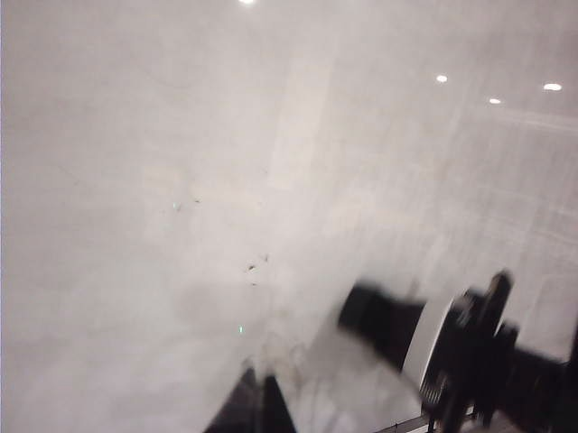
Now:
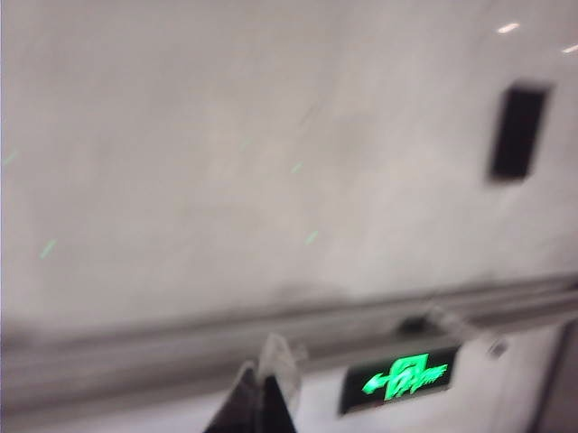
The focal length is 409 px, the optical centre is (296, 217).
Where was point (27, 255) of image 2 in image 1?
out of view
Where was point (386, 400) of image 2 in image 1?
out of view
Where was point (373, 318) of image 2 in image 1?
out of view
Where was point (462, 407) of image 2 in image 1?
out of view
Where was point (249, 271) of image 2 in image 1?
out of view
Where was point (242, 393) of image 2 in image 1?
on the gripper
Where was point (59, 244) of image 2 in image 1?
out of view
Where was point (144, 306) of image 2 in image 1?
out of view
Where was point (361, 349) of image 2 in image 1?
out of view
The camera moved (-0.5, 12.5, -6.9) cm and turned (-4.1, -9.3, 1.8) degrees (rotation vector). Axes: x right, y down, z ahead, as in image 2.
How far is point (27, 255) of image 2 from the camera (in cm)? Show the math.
Same point in image 1: out of view, so can't triangulate
Depth: about 33.9 cm
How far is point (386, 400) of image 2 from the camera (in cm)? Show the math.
Same point in image 1: out of view, so can't triangulate
Depth: about 106.4 cm
